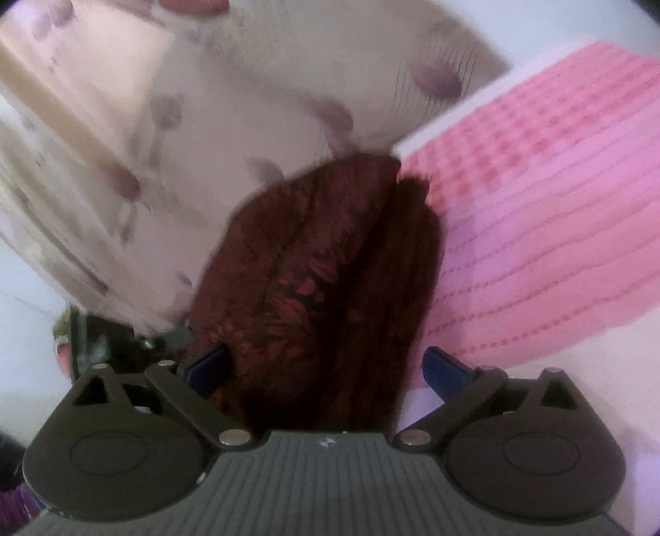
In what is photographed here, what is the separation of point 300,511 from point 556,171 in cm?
22.1

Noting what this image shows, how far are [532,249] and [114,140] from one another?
740mm

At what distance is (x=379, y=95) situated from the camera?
14.28 inches

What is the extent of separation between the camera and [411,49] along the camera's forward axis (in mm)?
313

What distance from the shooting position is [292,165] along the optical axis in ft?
1.634

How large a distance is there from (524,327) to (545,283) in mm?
26

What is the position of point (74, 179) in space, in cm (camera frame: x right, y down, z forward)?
(-73.7, -27.9, 64.0)

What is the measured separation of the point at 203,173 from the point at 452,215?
1.641ft

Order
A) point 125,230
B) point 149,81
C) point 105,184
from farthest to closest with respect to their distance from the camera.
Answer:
point 125,230, point 105,184, point 149,81

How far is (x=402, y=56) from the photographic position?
32.2cm

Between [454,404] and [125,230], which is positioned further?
[125,230]

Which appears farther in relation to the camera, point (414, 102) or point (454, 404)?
point (414, 102)

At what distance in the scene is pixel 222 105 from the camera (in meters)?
0.430

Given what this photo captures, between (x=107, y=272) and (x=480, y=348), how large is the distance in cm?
108.9

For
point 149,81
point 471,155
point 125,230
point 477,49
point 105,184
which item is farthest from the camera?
point 125,230

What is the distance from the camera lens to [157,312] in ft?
3.229

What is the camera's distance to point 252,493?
4.1 centimetres

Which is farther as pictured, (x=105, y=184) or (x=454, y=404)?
(x=105, y=184)

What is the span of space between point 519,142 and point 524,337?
0.559 feet

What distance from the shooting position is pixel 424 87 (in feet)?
1.139

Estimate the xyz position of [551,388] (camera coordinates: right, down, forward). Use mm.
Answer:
(71, 36, 72)

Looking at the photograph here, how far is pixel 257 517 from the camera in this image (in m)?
0.036

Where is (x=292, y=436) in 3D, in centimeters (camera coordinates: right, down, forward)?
(-0.7, 3.4, 5.7)
